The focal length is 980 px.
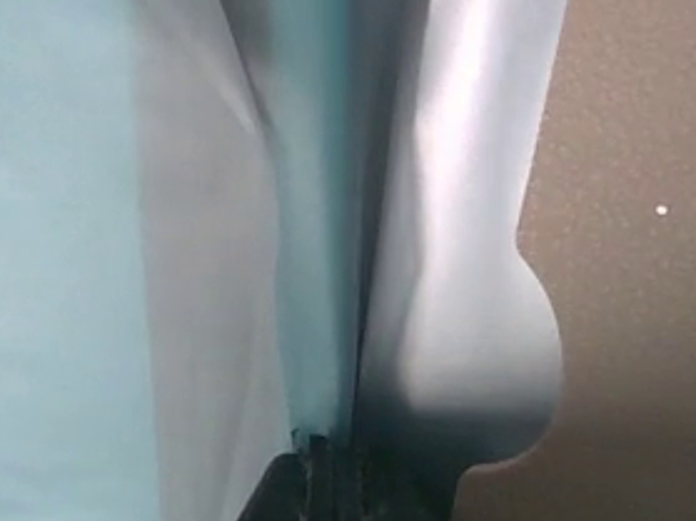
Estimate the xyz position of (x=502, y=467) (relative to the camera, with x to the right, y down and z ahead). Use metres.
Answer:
(0.012, 0.017, 0.082)

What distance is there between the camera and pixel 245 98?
0.081 m

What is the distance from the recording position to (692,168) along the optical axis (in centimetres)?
6.6

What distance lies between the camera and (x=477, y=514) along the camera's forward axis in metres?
0.084

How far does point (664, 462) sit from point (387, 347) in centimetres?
2.5

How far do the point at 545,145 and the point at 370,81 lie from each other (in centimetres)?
1.6

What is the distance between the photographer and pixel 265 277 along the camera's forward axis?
0.088 metres

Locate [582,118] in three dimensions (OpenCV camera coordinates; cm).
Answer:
(1.7, -1.0, 7.0)

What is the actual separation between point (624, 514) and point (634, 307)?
0.054 feet

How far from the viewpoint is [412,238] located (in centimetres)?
8.1

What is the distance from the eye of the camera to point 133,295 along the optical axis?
0.296 ft

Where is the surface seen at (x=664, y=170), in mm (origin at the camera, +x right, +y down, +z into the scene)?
(22, -6, 67)

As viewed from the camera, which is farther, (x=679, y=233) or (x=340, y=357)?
(x=340, y=357)

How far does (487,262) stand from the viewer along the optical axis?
0.256ft

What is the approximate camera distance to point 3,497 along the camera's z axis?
4.10 inches

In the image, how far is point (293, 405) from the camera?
0.092 meters

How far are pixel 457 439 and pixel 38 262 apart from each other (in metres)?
0.041

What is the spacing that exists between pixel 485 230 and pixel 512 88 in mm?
12

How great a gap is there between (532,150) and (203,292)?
0.033 m
